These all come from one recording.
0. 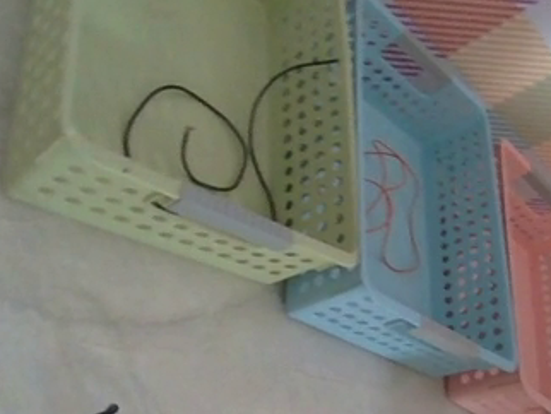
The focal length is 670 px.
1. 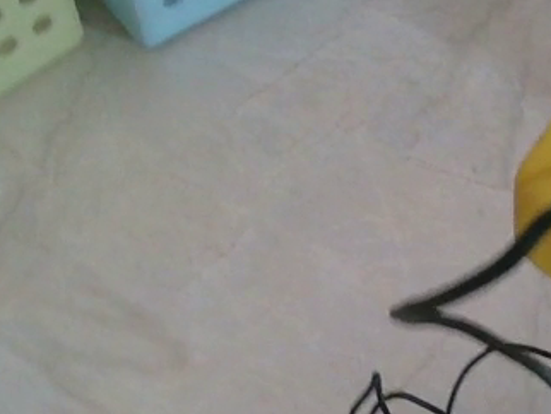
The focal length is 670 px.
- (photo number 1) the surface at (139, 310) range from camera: 23.9 centimetres
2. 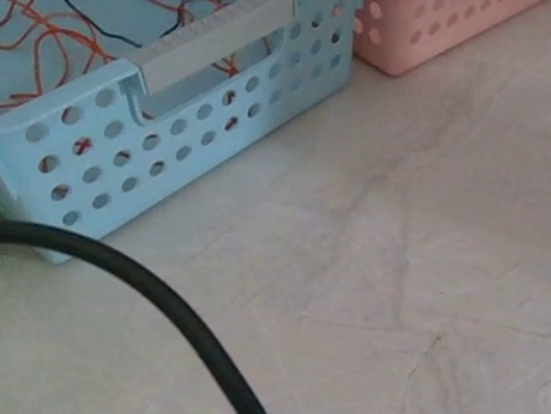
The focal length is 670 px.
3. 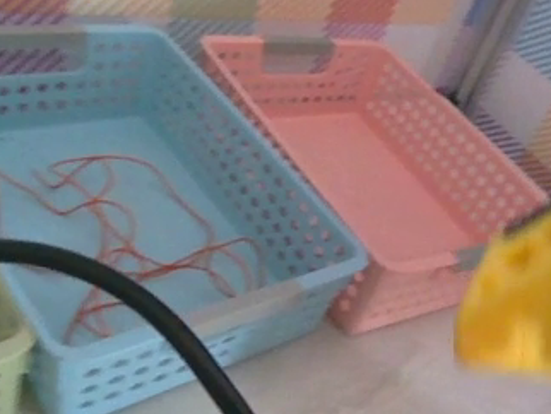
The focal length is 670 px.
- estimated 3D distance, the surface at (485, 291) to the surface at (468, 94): 76.8 centimetres
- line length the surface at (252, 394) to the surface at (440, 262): 15.4 centimetres
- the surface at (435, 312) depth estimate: 53.6 centimetres
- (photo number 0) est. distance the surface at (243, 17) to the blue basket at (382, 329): 28.5 centimetres
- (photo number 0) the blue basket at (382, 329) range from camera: 49.1 centimetres
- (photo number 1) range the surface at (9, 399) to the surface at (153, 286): 5.8 centimetres
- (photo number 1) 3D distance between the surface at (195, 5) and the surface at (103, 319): 12.4 centimetres
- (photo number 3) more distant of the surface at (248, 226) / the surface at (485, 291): the surface at (248, 226)
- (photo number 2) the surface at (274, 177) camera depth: 34.2 centimetres
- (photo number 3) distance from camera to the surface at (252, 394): 43.1 centimetres
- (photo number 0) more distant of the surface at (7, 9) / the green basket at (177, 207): the surface at (7, 9)
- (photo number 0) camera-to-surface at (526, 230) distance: 81.1 centimetres
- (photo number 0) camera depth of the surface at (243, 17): 58.9 centimetres
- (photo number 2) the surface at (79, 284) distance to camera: 30.3 centimetres
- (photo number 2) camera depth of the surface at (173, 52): 27.4 centimetres
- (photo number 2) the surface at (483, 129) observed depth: 35.8 centimetres
